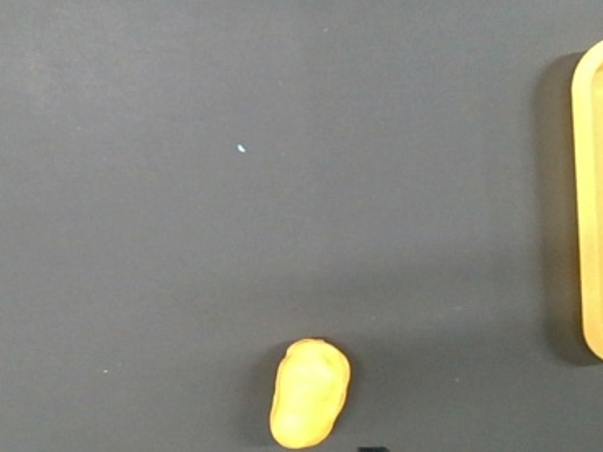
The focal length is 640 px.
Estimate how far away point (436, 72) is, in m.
0.51
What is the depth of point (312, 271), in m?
0.54
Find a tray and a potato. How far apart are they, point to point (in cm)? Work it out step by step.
Tray: pixel (585, 180), depth ≈ 50.1 cm
Potato: pixel (310, 393), depth ≈ 51.1 cm
Offset across the image ≈ 27.7 cm
Depth offset = 51.1 - 50.1 = 1.0 cm
Distance = sqrt(offset across the image^2 + depth offset^2) = sqrt(27.7^2 + 1.0^2) = 27.7 cm
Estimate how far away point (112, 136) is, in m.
0.53
